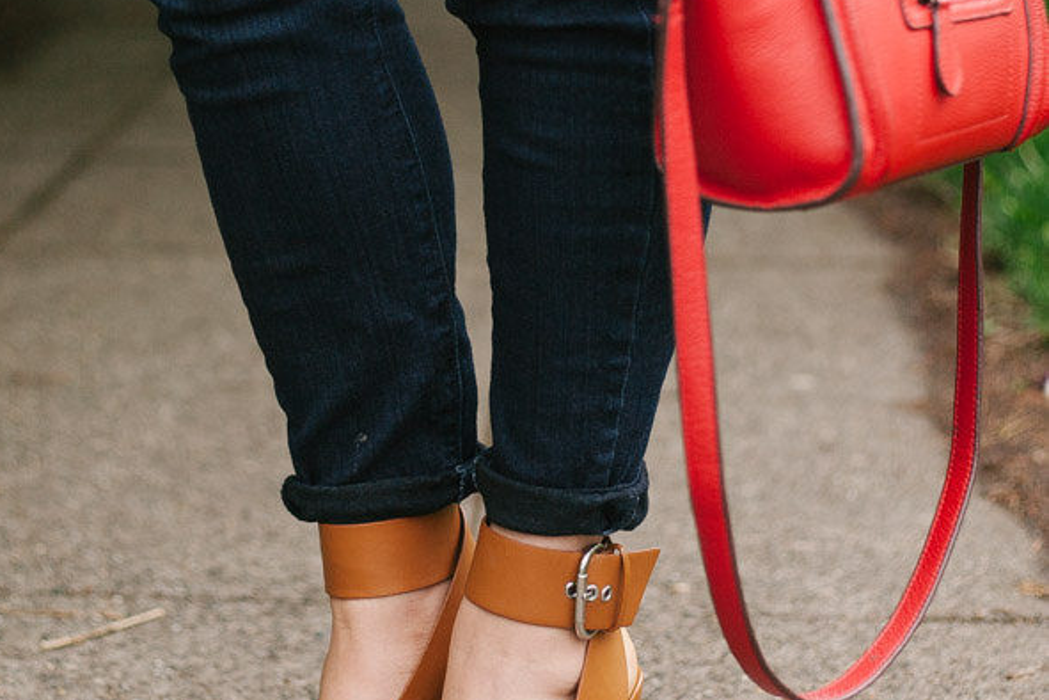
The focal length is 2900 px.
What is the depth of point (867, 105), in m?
1.235
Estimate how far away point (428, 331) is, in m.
1.408
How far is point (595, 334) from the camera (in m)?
1.356
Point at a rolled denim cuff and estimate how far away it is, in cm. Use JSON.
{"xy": [378, 496], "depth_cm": 140.8}
